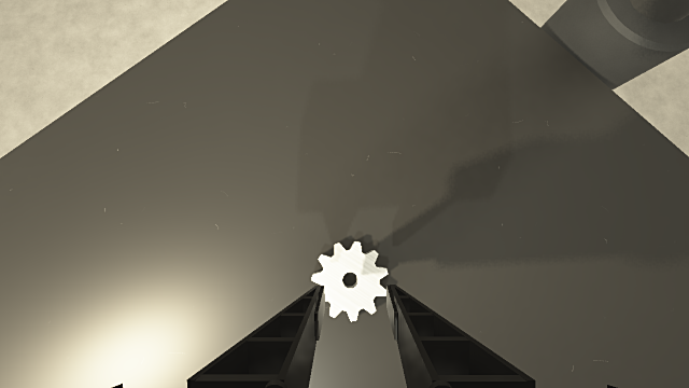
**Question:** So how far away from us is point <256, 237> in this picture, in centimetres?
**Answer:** 17.0 cm

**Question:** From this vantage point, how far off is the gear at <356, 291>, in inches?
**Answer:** 6.2 in

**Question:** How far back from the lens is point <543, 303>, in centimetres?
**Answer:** 17.0 cm

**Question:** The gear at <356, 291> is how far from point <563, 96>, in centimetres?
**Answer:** 20.7 cm

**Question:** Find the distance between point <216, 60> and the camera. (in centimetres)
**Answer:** 19.1 cm

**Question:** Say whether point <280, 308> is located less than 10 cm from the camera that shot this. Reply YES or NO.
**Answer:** NO

